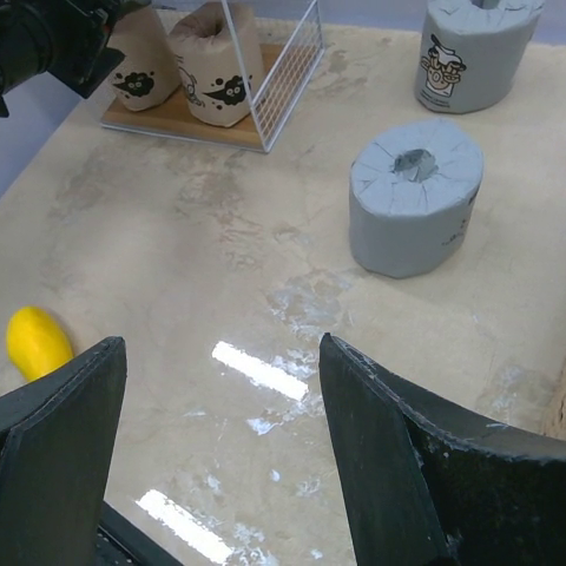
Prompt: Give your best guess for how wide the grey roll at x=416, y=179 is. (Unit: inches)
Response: 4.0 inches

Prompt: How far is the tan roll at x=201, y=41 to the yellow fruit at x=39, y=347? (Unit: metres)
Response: 0.396 metres

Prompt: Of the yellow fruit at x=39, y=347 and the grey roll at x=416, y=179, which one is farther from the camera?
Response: the yellow fruit

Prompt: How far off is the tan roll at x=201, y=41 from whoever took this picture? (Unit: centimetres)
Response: 54.0 centimetres

